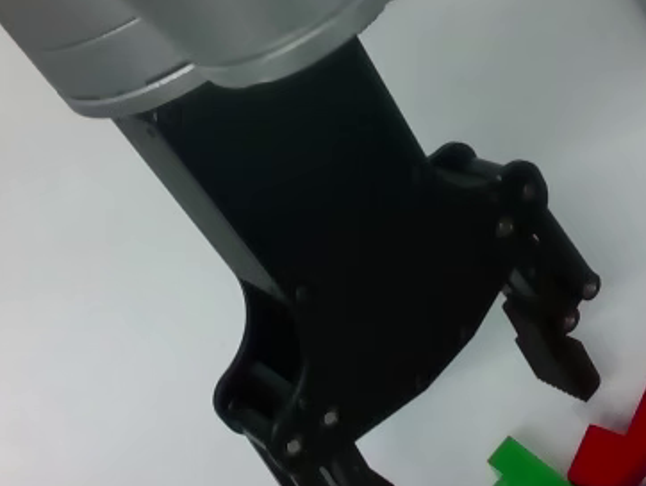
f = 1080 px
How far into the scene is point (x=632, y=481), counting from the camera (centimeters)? 27.5 centimeters
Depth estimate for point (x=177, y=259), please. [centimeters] 38.1 centimeters
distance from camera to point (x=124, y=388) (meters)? 0.359 meters
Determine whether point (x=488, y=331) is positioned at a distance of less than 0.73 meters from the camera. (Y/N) Y
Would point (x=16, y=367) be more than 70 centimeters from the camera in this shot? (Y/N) N
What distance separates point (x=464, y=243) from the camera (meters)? 0.218 meters
